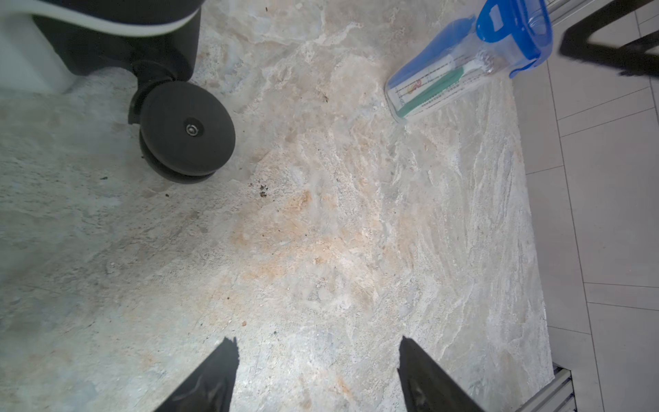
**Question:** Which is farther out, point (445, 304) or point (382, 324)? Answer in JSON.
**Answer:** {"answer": "point (445, 304)"}

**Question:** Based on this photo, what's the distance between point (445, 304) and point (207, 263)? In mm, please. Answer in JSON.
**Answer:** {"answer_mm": 308}

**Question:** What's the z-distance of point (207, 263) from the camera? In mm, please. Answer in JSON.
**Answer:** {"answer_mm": 185}

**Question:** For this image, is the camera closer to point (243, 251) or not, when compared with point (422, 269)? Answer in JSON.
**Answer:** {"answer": true}

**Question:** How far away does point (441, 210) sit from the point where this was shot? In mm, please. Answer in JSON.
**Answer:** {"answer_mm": 335}

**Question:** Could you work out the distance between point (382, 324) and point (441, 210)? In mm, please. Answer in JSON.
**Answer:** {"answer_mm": 179}

